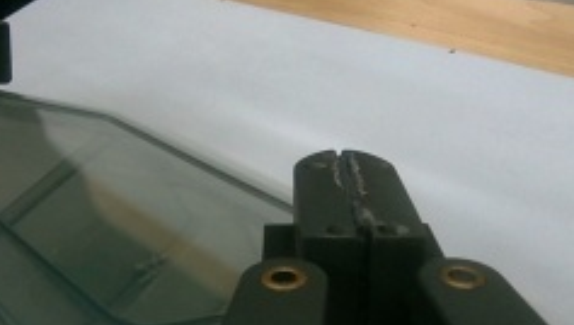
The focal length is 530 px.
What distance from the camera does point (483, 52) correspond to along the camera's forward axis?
34.6 cm

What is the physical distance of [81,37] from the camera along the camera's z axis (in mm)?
445

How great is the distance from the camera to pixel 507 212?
0.227 metres

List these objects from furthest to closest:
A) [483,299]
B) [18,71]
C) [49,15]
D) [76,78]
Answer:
1. [49,15]
2. [18,71]
3. [76,78]
4. [483,299]

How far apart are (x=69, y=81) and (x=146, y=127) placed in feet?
0.353

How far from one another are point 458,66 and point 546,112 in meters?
0.060

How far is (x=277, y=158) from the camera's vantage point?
283mm

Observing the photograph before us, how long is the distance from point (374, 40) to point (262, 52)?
0.245ft

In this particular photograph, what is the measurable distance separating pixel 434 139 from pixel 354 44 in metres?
0.103

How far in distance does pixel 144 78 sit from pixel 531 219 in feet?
0.879

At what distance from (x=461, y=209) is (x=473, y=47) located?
0.525 ft

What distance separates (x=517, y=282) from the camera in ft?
0.662

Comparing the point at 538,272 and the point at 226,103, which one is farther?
the point at 226,103

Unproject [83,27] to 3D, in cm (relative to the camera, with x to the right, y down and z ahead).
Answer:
(-17.1, -11.2, 45.8)

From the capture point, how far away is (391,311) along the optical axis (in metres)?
0.079

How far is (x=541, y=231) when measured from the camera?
216 millimetres

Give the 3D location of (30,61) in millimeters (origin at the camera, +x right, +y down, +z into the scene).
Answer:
(-206, -80, 435)

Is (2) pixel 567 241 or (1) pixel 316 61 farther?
(1) pixel 316 61

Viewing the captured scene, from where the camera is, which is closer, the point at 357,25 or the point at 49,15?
the point at 357,25

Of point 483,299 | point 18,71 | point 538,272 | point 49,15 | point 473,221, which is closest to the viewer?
point 483,299

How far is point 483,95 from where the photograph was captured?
28.2 cm

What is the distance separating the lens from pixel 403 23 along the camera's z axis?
1.281 feet

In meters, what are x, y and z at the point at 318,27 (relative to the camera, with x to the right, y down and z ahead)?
(0.022, -0.091, 0.367)
